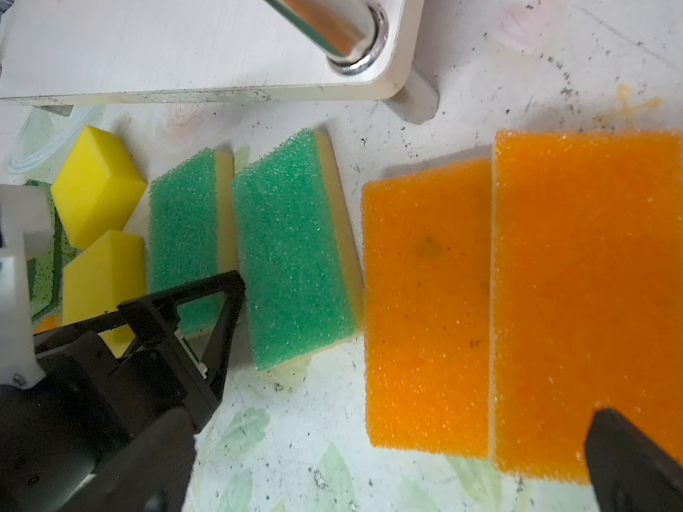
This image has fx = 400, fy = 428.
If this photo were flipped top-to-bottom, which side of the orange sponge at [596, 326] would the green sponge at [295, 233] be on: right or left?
left

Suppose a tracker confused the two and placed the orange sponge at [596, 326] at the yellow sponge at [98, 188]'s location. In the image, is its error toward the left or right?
left

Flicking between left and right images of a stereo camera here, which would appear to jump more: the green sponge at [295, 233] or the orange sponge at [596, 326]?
the orange sponge

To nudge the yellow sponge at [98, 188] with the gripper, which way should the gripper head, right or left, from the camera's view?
left

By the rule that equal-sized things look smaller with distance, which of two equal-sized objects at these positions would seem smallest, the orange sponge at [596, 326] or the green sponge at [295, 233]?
the green sponge

